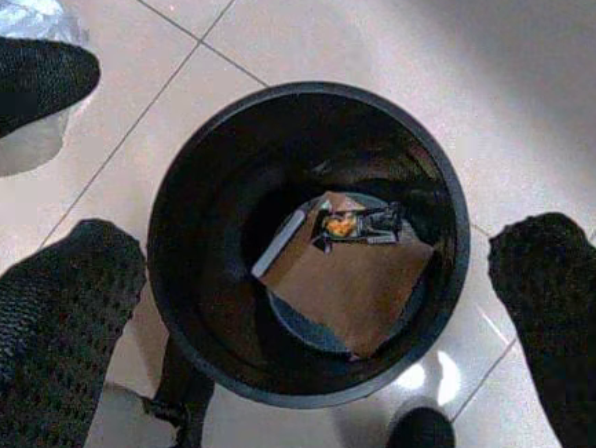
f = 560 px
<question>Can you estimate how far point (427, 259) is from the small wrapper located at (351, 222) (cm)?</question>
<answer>That's roughly 8.9 cm.</answer>
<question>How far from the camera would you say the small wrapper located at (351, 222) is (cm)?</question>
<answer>The small wrapper located at (351, 222) sits about 59.3 cm away.</answer>
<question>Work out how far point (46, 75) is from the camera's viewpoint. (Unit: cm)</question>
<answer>Maybe 14.7 cm.</answer>
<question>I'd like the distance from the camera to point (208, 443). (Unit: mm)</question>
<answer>Maybe 645 mm.</answer>
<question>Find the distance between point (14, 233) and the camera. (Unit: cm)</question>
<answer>I'd estimate 76.7 cm.</answer>
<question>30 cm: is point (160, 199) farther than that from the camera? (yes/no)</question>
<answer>Yes.</answer>
